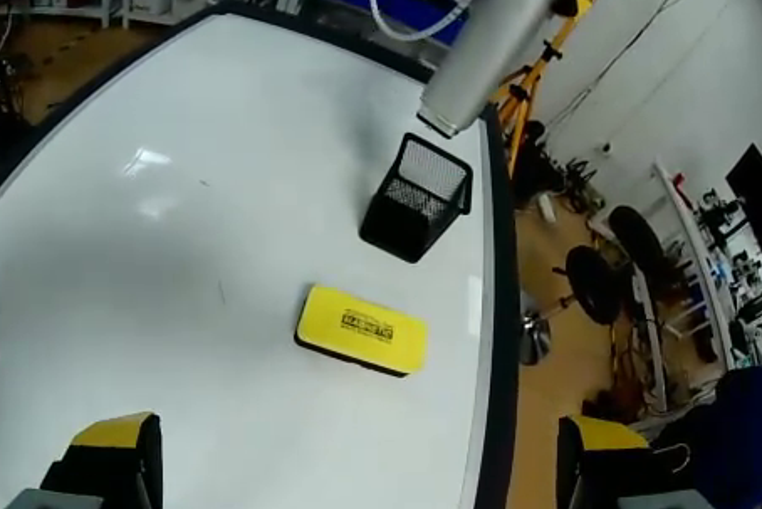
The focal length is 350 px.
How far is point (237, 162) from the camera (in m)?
0.366
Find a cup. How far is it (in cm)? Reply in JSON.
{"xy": [418, 199], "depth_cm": 30.5}
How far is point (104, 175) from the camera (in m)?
0.298
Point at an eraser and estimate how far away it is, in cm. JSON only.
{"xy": [363, 330], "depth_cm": 29.1}
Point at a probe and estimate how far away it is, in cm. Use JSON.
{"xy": [472, 66], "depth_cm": 22.5}
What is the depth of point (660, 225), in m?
1.948
